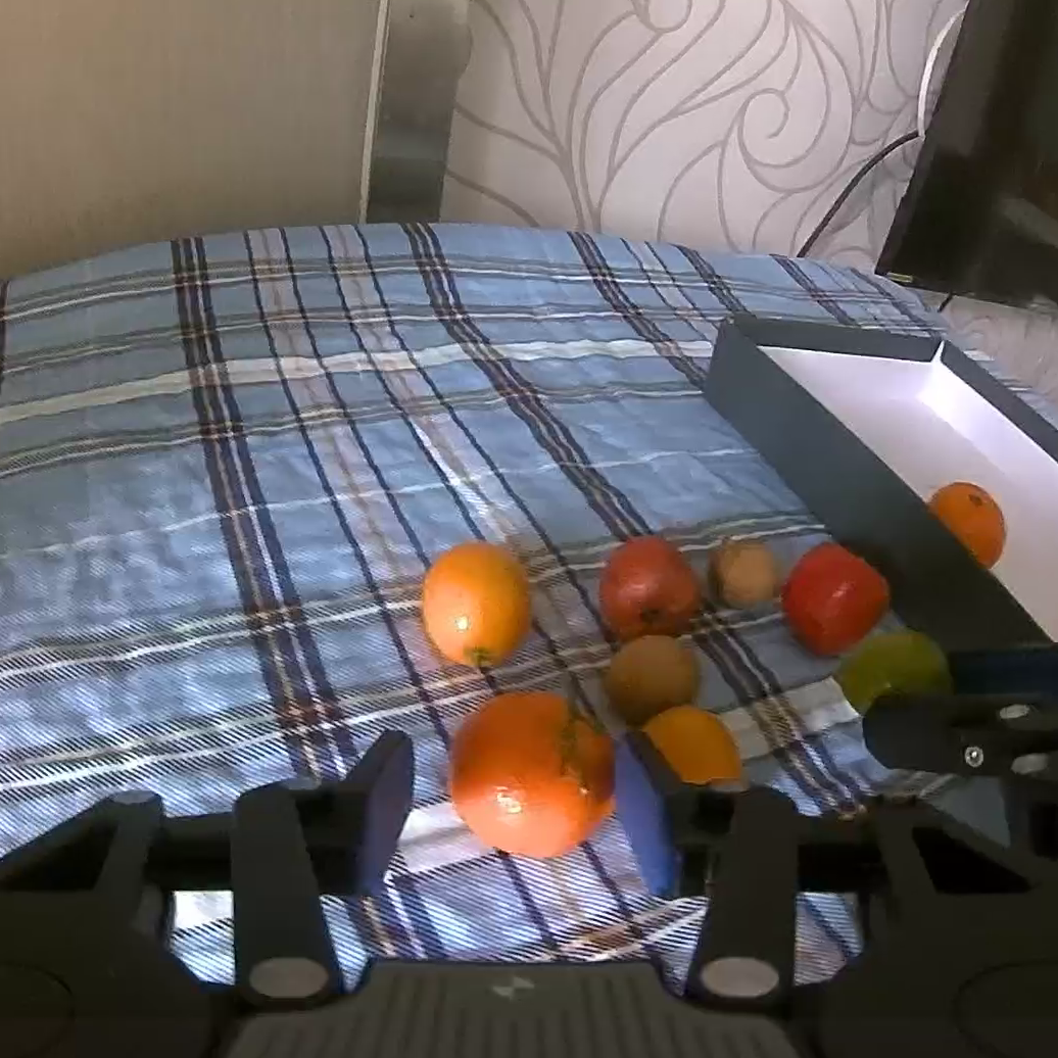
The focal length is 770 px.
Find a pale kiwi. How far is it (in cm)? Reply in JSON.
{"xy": [743, 573], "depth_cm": 23.9}
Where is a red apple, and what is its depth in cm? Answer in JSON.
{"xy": [648, 588], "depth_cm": 21.6}
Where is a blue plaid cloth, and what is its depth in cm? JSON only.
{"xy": [110, 505], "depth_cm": 23.4}
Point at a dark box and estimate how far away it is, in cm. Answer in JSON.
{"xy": [805, 423], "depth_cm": 29.0}
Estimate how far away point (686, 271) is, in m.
0.46
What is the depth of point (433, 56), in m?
0.40
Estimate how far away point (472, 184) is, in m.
0.54
